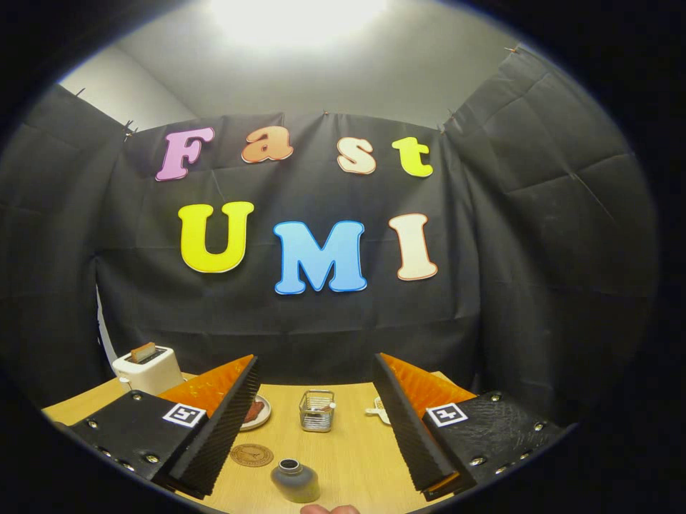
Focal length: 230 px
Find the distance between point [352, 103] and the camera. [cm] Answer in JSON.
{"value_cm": 107.4}
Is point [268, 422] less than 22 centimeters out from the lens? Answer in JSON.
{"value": false}
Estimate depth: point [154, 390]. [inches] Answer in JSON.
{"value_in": 14.1}
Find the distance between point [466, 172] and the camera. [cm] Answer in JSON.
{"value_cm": 91.1}
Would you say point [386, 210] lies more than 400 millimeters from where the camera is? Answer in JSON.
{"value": true}
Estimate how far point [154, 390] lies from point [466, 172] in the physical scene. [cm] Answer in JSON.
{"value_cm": 146.3}
